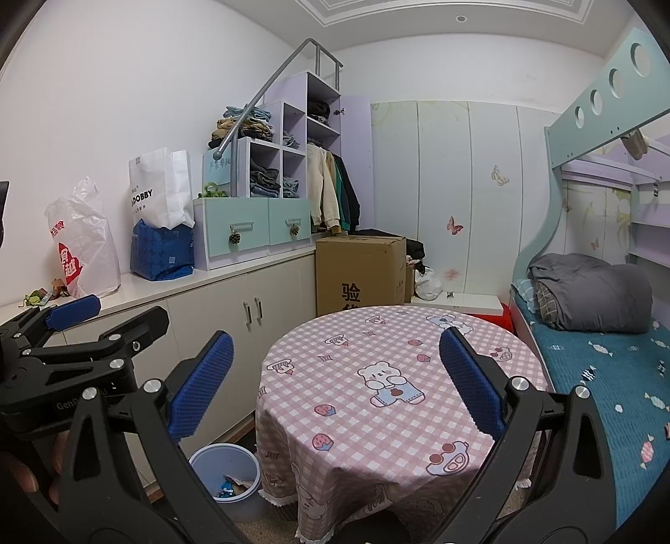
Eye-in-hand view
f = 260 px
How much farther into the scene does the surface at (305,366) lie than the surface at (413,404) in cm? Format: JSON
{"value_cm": 12.1}
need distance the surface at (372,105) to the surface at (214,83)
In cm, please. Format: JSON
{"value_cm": 124.6}
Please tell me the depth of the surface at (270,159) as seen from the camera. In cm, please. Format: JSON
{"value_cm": 132.4}
